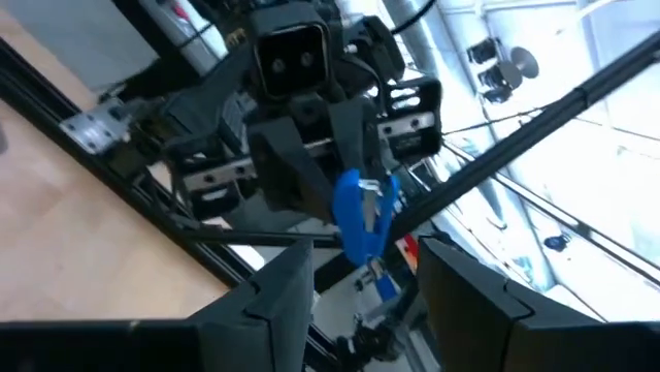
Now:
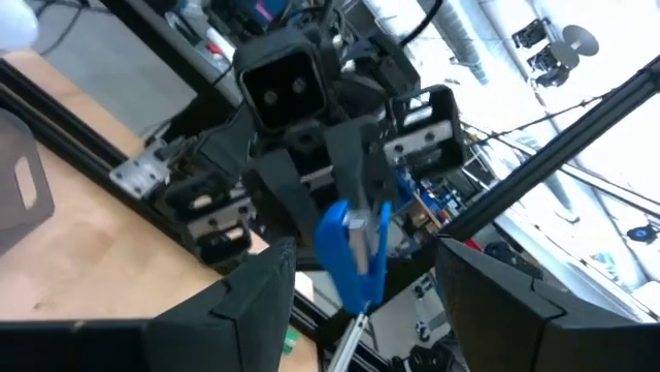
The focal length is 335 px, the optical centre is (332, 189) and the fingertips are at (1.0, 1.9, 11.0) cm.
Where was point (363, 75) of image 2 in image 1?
[359, 58]
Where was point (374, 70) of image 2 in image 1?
[367, 54]
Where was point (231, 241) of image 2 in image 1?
[222, 199]
